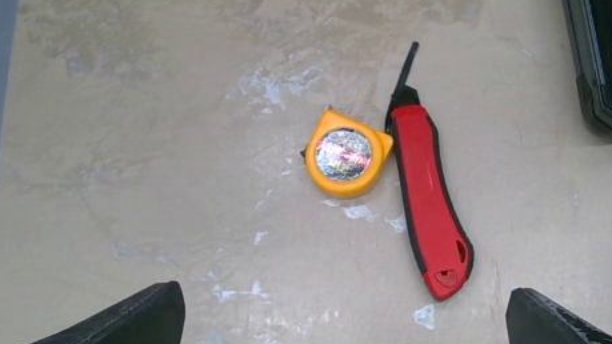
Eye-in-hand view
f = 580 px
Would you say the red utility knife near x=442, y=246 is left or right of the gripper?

Right.

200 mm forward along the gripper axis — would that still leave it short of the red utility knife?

No.

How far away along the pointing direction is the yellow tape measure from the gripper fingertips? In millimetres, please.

About 223 mm.

